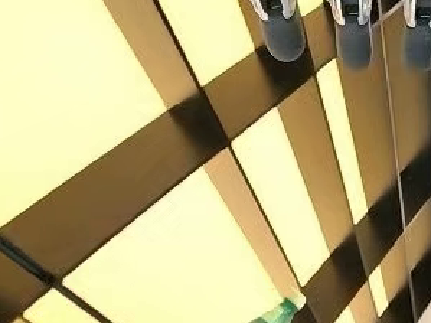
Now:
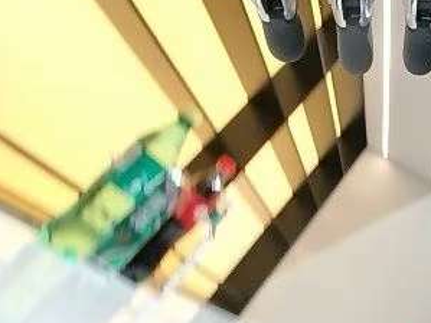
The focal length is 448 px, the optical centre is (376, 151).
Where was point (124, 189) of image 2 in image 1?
out of view
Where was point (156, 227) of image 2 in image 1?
out of view
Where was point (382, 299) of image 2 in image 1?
out of view
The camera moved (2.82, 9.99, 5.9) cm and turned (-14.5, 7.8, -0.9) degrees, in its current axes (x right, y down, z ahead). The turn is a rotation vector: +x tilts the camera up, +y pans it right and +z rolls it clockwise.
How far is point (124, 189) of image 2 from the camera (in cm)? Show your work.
Same point in image 1: out of view, so can't triangulate
Estimated depth ≈ 52.7 cm
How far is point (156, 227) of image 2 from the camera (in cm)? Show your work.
Same point in image 1: out of view, so can't triangulate
Estimated depth ≈ 59.2 cm
